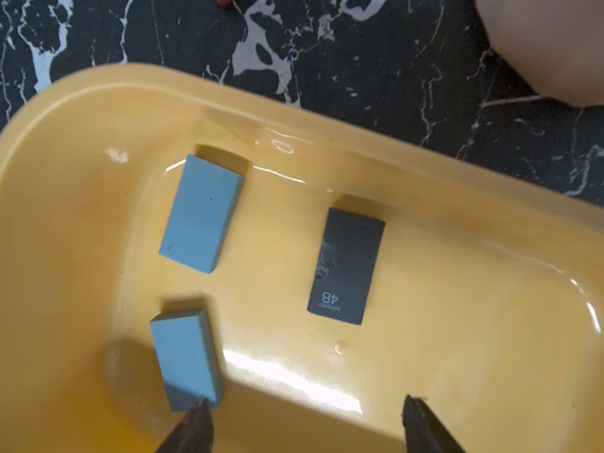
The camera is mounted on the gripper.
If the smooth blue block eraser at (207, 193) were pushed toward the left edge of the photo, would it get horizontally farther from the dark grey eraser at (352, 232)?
yes
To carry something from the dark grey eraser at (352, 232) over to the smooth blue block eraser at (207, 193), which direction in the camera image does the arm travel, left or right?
left
